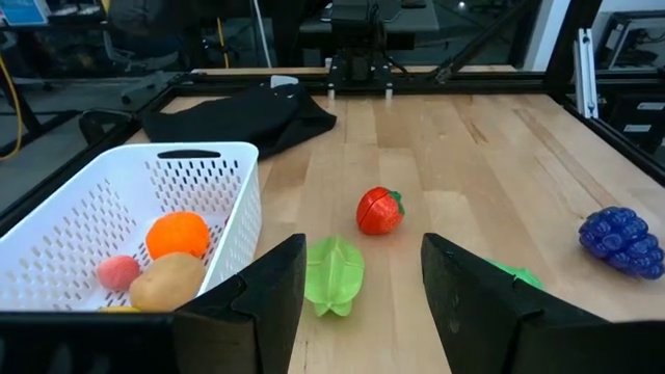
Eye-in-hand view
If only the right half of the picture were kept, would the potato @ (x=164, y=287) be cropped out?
yes
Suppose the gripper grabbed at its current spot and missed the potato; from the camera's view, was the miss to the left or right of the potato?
right
